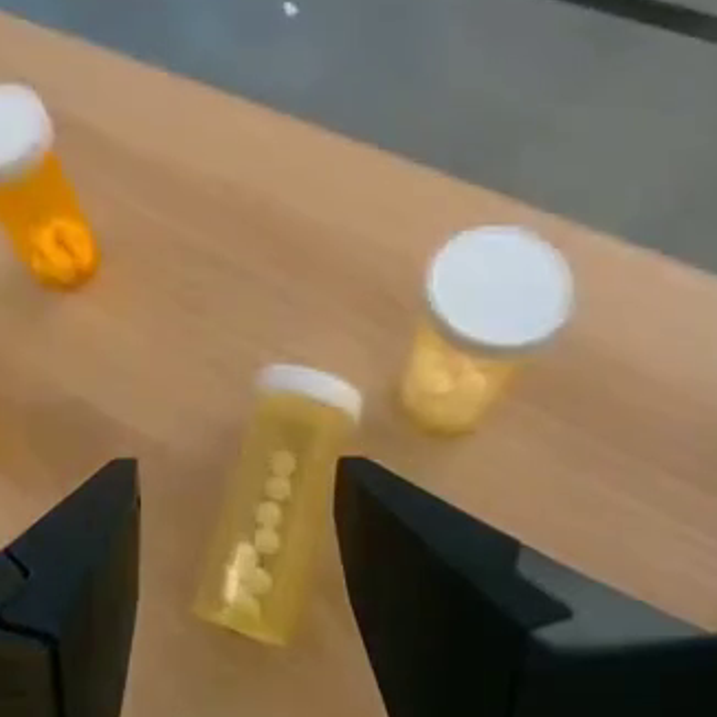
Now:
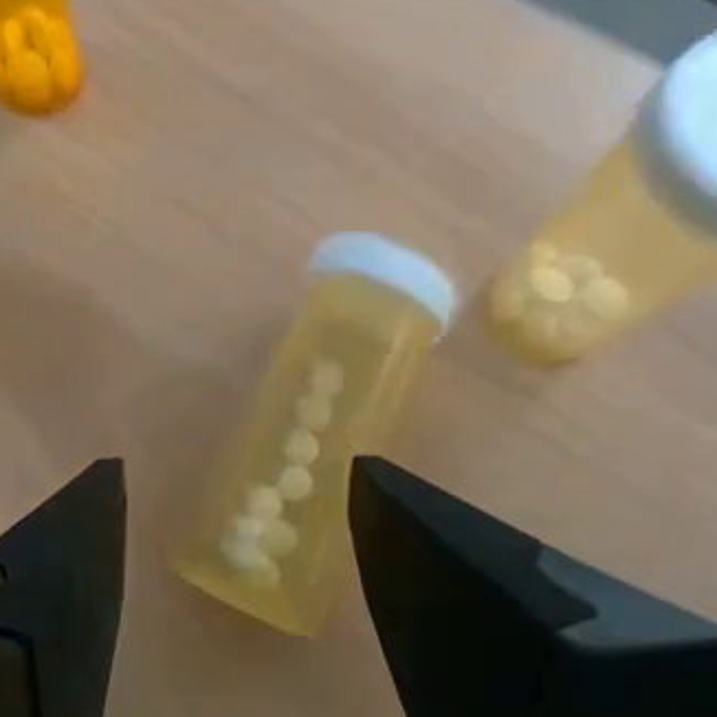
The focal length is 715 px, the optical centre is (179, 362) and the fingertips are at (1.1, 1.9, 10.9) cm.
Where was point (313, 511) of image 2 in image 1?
[280, 561]
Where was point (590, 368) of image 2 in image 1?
[481, 434]
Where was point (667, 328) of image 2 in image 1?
[525, 400]
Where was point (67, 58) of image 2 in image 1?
[85, 249]
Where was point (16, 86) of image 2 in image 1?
[53, 274]
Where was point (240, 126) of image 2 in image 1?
[213, 282]
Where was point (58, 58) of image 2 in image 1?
[79, 250]
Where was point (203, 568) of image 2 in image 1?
[204, 604]
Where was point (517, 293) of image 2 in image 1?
[411, 389]
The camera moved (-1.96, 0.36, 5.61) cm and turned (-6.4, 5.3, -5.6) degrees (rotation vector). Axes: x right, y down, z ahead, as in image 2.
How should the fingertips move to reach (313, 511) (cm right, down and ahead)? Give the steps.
Match in image 1: (280, 561)
Lens distortion: small
Corrected for the turn = (280, 561) rotated by (6.4, -5.3, 5.6) degrees = (196, 481)
Shift in x = 196 - 313 = -117 px
Pixels from centre = 196 - 179 = 17 px
Depth = (focal length * move right - pixels from centre * move ahead) / shift = (715 * (-1.96) - 17 * 5.61) / (-117) = (-1401.4 - 95.37) / (-117) = -1496.77 / (-117) = 12.8 cm
Right of the camera = (x - centre x) * depth / focal length = (313 - 179) * 12.8 / 715 = 2.4 cm
Down from the camera = (y - centre y) * depth / focal length = (511 - 362) * 12.8 / 715 = 2.7 cm
From the fingertips = (right, down, depth) - fingertips = (2.4, 2.7, 12.8) - (1.1, 1.9, 10.9) = (1.3, 0.8, 1.9) cm
Between the fingers? maybe
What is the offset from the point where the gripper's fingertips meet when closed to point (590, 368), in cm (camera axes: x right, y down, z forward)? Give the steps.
Match in image 1: (481, 434)
Lens distortion: small
Corrected for the turn = (481, 434) rotated by (6.4, -5.3, 5.6) degrees = (400, 378)
Shift in x = 400 - 590 = -190 px
Pixels from centre = 400 - 179 = 221 px
Depth = (focal length * move right - pixels from centre * move ahead) / shift = (715 * (-1.96) - 221 * 5.61) / (-190) = (-1401.4 - 1239.81) / (-190) = -2641.21 / (-190) = 13.9 cm
Right of the camera = (x - centre x) * depth / focal length = (590 - 179) * 13.9 / 715 = 8.0 cm
Down from the camera = (y - centre y) * depth / focal length = (368 - 362) * 13.9 / 715 = 0.1 cm
From the fingertips = (right, down, depth) - fingertips = (8.0, 0.1, 13.9) - (1.1, 1.9, 10.9) = (6.9, -1.8, 3.0) cm
Between the fingers? no
